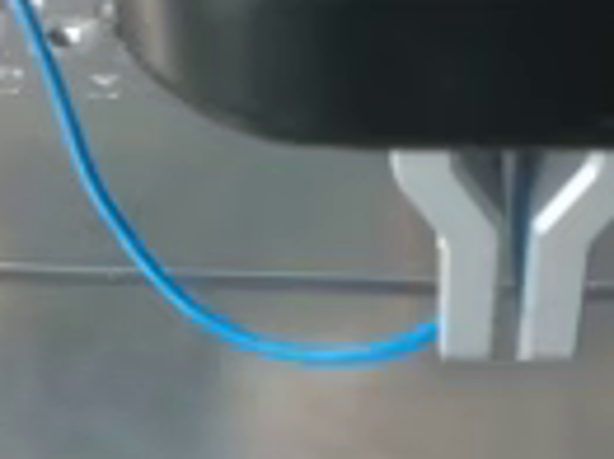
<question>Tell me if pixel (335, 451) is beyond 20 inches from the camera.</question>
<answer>Nope.</answer>
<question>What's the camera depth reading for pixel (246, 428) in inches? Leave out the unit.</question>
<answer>9.6</answer>
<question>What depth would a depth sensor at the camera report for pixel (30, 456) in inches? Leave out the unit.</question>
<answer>9.3</answer>
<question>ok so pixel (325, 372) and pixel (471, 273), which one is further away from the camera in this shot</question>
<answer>pixel (325, 372)</answer>
